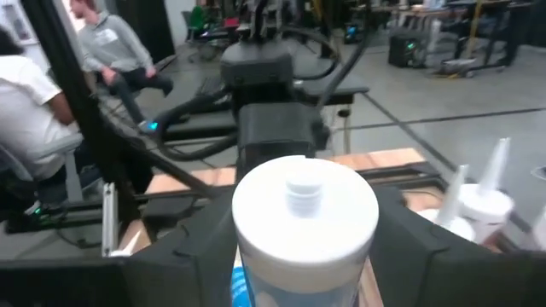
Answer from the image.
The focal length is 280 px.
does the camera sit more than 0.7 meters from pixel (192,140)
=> yes
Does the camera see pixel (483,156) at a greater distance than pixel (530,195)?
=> yes
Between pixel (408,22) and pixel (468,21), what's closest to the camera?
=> pixel (468,21)
